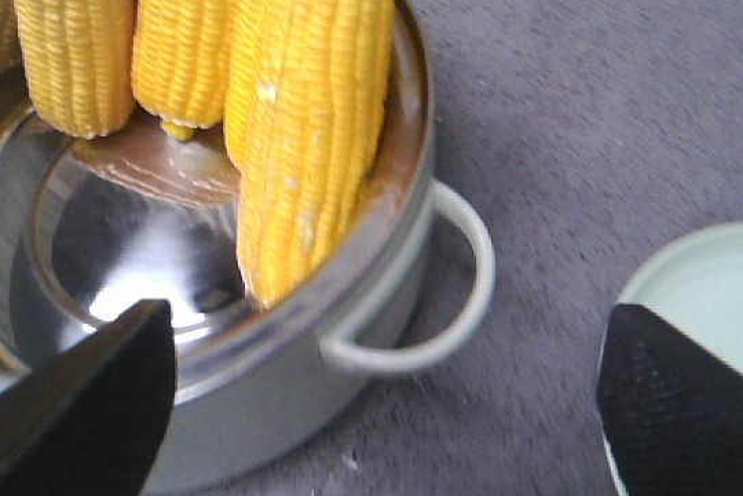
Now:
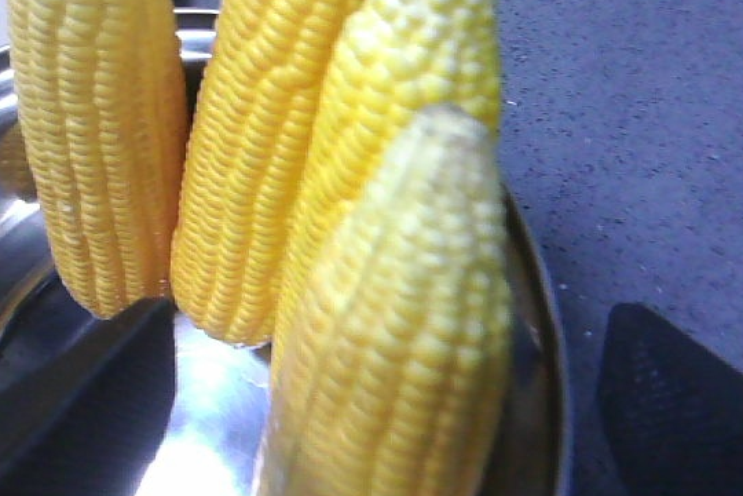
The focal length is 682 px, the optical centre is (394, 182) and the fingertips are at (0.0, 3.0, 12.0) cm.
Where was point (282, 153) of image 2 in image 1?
out of view
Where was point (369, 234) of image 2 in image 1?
out of view
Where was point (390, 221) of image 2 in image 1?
out of view
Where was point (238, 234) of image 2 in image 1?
[194, 13]
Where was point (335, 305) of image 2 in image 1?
out of view
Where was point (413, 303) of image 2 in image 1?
out of view
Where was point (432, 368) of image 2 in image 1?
out of view
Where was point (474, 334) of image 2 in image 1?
out of view
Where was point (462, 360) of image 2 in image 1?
out of view
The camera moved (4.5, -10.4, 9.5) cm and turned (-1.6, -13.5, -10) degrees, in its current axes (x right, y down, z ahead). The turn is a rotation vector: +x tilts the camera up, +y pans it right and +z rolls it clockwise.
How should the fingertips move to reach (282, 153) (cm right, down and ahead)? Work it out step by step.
Match in image 1: out of view, so can't triangulate
Depth by eye ≈ 18.9 cm
Right of the camera = (x - centre x) × depth / focal length = (282 - 394) × 18.9 / 682 = -3.1 cm
Down from the camera = (y - centre y) × depth / focal length = (153 - 182) × 18.9 / 682 = -0.8 cm
Offset = (right, down, depth) - fingertips = (-3.1, -0.8, 18.9) - (0.0, 3.0, 12.0) = (-3.1, -3.8, 6.9) cm
Between the fingers? no
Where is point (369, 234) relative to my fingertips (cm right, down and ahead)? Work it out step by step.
Match in image 1: out of view, so can't triangulate
Depth by eye ≈ 12.2 cm
Right of the camera = (x - centre x) × depth / focal length = (369 - 394) × 12.2 / 682 = -0.4 cm
Down from the camera = (y - centre y) × depth / focal length = (234 - 182) × 12.2 / 682 = 0.9 cm
Offset = (right, down, depth) - fingertips = (-0.4, 0.9, 12.2) - (0.0, 3.0, 12.0) = (-0.4, -2.1, 0.2) cm
Between the fingers? no
